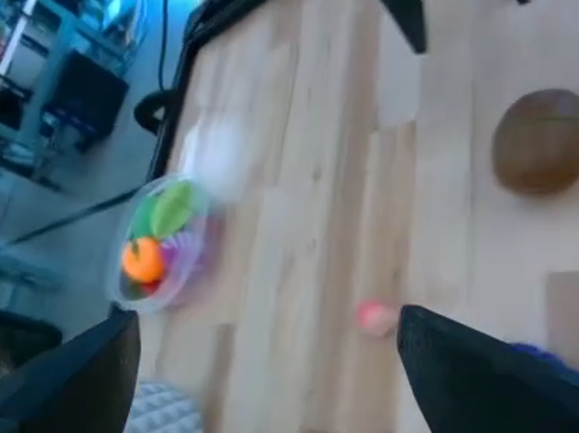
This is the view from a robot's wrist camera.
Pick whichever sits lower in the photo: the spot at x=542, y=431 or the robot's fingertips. The spot at x=542, y=431.
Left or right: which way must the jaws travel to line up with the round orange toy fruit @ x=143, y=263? Left.
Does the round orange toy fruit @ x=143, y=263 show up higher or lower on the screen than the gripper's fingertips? Higher.
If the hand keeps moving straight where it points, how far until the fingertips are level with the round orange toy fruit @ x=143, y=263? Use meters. 0.387 m.
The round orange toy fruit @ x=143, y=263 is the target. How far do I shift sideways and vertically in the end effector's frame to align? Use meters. 0.104 m to the left and 0.137 m down.
